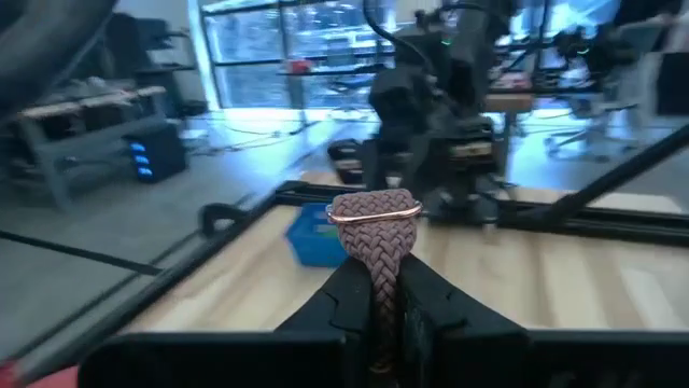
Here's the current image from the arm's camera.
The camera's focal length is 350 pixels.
Is the spot at pixel (82, 254) nearer to the point the photo was taken from than the braided strap @ (375, 233)?
Nope.
Calculate the distance from the braided strap @ (375, 233) to the spot at pixel (303, 141). A rough figure will do.
Around 14 ft.
Give me the depth of the spot at pixel (140, 225). A rough figure will do.
Around 8 ft.
The spot at pixel (247, 97) — depth? A rough figure will do.
Around 17 ft.
Guess how far the spot at pixel (608, 60) is from the lens. A rough figure will do.
Around 5 ft.
Could you check which is nearer to the camera, the spot at pixel (195, 281) or the spot at pixel (303, 141)?
The spot at pixel (195, 281).
I'd like to know the distance between the spot at pixel (247, 97) and the spot at pixel (82, 254). A rough figure will do.
Around 11 ft.
